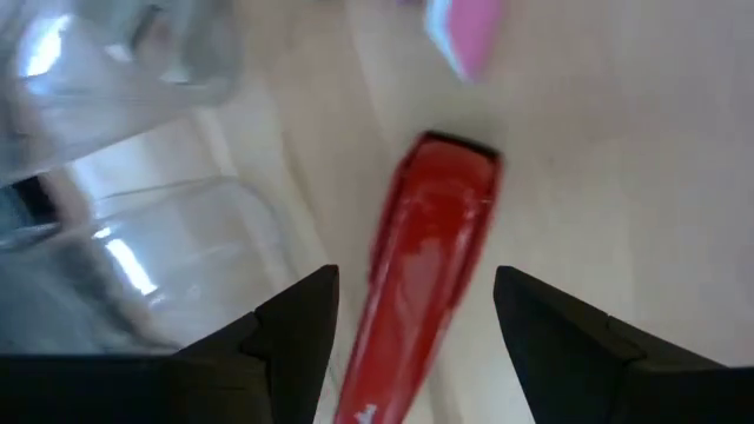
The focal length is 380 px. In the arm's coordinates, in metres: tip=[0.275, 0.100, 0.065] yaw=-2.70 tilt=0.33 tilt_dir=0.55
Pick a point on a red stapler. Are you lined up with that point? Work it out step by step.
Red stapler: at (430, 259)
Going straight down, the gripper lands at: (437, 237)
Offset right in the picture ≈ -0.002 m
Offset up in the picture ≈ -0.009 m
Picture right, in the arm's axes = (cos(yaw), sin(yaw)) = (cos(-2.70), sin(-2.70)) = (-0.904, -0.427)
Picture up, in the arm's axes = (-sin(yaw), cos(yaw)) = (0.427, -0.904)
Move = offset right × picture right + offset up × picture up = -0.002 × (-0.904, -0.427) + (-0.009) × (0.427, -0.904) = (-0.002, 0.009) m
Goal = tip + move = (0.275, 0.100) + (-0.002, 0.009) = (0.273, 0.109) m
Distance to move = √((-0.002)² + 0.009²) = 0.009 m
Lined up (within 0.02 m)? 0.009 < 0.02, so yes
